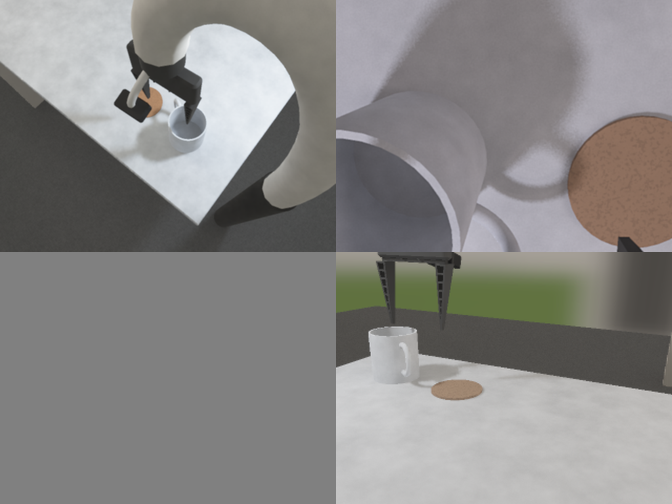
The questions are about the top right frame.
Input: How far is the mug at pixel (x=387, y=189) from where the picture was taken?
Options: 22.2 cm | 5.1 cm | 10.6 cm | 46.2 cm
Output: 22.2 cm
Input: How far from the camera would you say the coaster at pixel (x=638, y=181) is?
Options: 13.8 cm | 9.2 cm | 31.6 cm | 20.9 cm
Output: 20.9 cm
Input: camera to point (x=369, y=48) distance pls
Options: 20.3 cm | 35.4 cm
Output: 20.3 cm
Input: How far off is point (x=651, y=44) from whoever took this picture?
Options: 35.6 cm | 10.3 cm | 66.1 cm | 19.1 cm
Output: 19.1 cm
Input: how far away is point (x=372, y=213) from the camera in this shot
Options: 9.0 cm | 21.2 cm | 13.8 cm
Output: 21.2 cm
